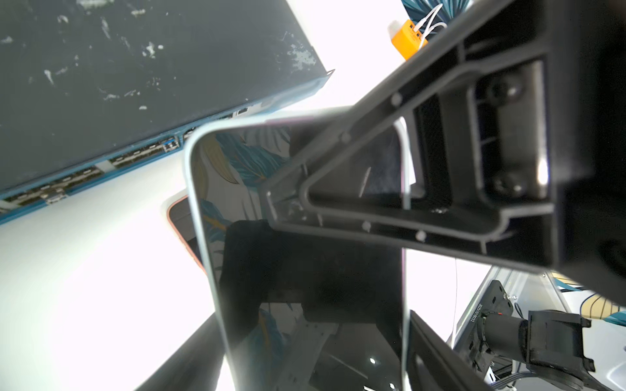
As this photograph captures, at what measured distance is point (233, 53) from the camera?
256 mm

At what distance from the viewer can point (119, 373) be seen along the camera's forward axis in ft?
0.633

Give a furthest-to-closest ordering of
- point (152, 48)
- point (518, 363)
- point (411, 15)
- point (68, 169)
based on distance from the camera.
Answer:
1. point (411, 15)
2. point (518, 363)
3. point (152, 48)
4. point (68, 169)

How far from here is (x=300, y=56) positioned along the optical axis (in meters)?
0.298

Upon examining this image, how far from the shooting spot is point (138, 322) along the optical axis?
0.674ft

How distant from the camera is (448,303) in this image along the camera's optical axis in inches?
15.10

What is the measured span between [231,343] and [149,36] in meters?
0.279

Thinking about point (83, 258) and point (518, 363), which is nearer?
point (83, 258)

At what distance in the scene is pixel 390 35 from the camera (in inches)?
18.63

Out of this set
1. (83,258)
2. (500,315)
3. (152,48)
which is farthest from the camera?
(500,315)

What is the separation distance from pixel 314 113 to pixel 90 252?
253 mm

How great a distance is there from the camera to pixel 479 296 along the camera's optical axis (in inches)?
16.76

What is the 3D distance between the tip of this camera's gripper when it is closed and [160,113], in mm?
224

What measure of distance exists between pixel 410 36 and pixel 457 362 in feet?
1.789

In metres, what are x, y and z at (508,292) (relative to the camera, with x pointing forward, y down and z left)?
(0.462, 0.194, -0.414)

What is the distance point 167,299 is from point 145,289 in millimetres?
21

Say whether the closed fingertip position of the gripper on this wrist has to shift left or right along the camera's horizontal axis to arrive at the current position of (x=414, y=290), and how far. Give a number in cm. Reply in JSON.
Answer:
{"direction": "right", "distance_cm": 16.7}

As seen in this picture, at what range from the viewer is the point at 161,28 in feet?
0.746

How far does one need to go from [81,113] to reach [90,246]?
0.367 feet

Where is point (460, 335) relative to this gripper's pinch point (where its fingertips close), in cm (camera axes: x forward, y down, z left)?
(28.6, 18.1, -25.8)

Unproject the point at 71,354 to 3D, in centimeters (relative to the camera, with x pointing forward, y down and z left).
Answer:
(18.3, 12.6, 20.2)

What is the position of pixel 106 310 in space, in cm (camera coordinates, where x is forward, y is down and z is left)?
(19.8, 9.9, 18.7)

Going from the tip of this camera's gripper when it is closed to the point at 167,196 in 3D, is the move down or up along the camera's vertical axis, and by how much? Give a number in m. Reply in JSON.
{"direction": "up", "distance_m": 0.048}

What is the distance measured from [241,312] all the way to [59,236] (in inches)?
8.89

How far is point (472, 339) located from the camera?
382mm

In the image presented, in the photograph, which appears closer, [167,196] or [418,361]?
[418,361]

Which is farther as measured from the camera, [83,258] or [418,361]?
[83,258]
